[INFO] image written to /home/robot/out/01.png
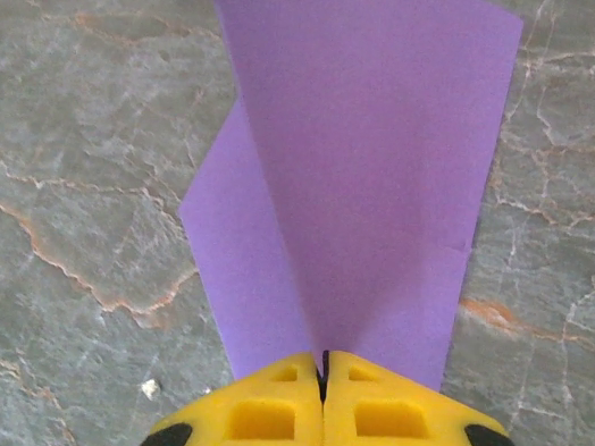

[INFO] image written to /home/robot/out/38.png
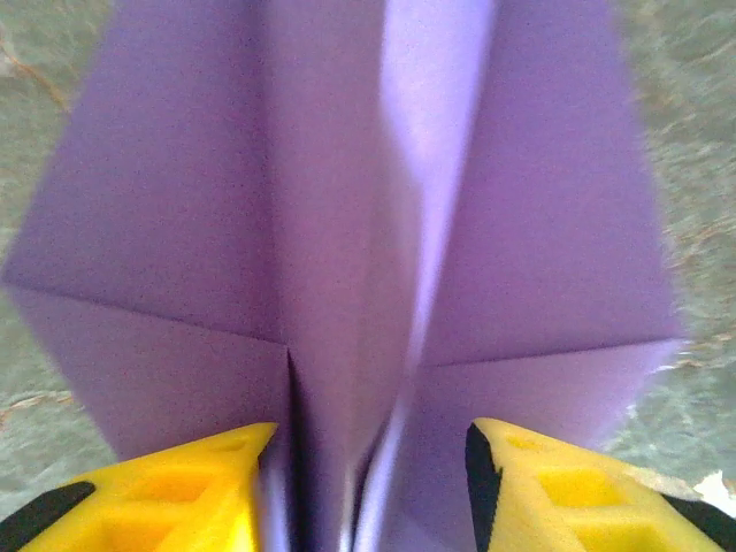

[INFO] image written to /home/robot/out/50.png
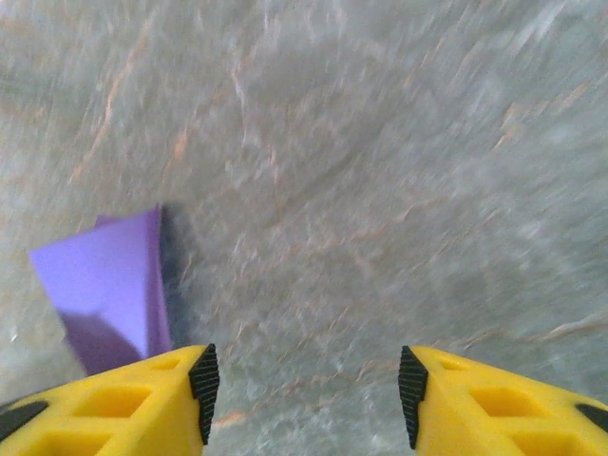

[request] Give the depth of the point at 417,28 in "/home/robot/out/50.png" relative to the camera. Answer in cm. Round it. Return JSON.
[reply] {"answer_cm": 15}
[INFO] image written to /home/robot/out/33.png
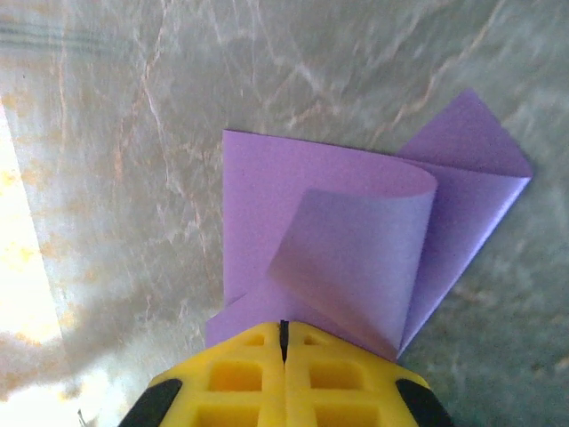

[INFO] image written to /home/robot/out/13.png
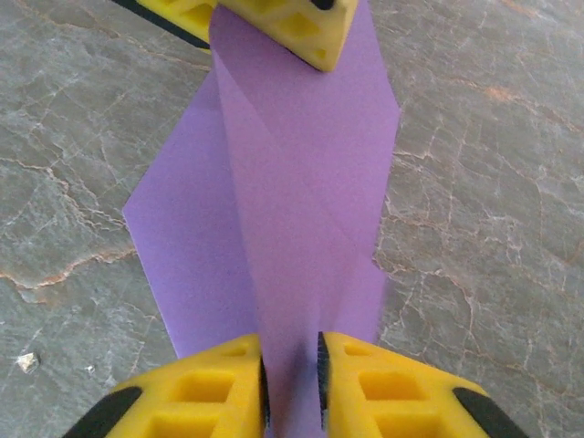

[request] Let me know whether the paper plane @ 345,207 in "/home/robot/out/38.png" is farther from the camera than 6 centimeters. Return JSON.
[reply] {"answer": true}
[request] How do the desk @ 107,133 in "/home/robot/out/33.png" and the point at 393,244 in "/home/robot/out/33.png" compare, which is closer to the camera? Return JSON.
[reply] {"answer": "point at 393,244 in \"/home/robot/out/33.png\""}
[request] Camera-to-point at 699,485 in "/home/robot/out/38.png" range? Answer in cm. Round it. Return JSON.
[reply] {"answer_cm": 11}
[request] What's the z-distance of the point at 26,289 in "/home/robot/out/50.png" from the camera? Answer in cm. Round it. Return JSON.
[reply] {"answer_cm": 43}
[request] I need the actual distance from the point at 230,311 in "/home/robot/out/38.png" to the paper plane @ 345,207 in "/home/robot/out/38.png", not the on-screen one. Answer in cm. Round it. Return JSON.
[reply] {"answer_cm": 4}
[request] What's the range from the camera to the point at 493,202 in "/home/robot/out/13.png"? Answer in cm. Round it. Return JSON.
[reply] {"answer_cm": 17}
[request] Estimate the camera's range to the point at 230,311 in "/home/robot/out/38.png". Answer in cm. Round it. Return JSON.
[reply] {"answer_cm": 10}
